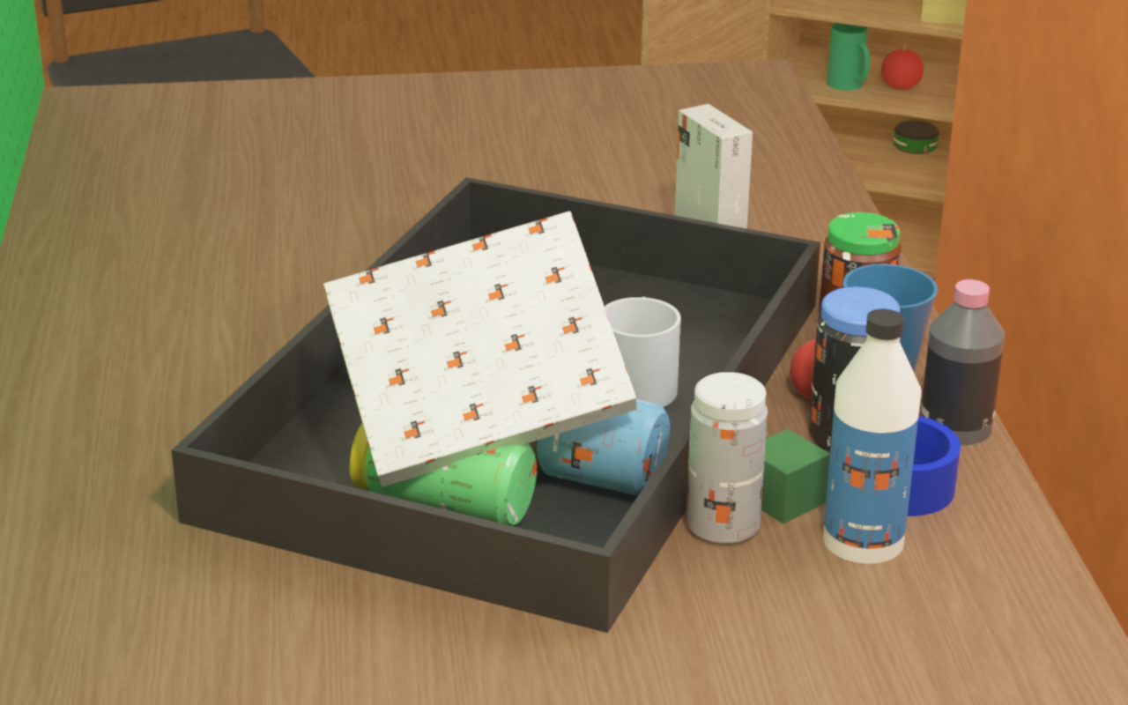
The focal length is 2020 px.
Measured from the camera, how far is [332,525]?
1686mm

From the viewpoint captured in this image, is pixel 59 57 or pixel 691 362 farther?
pixel 59 57

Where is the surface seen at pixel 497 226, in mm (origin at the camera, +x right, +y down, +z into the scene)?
(-73, -138, 2203)

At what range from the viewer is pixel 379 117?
8.299 feet

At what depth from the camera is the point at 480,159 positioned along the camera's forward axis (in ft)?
7.943

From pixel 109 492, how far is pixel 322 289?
41.4cm

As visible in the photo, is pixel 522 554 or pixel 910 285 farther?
pixel 910 285

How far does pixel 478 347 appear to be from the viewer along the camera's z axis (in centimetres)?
173.7

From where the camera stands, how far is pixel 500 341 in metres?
1.739

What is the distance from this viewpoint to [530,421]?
67.08 inches

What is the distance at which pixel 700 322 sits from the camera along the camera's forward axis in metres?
2.070

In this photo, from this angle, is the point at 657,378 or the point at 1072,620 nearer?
the point at 1072,620

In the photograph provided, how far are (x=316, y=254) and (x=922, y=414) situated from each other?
0.700m

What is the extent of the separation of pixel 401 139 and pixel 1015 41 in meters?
0.777

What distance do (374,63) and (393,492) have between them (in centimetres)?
336.1

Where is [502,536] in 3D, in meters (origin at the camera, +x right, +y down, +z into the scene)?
(-0.049, 0.147, 1.620)

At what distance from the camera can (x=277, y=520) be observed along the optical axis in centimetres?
170.8
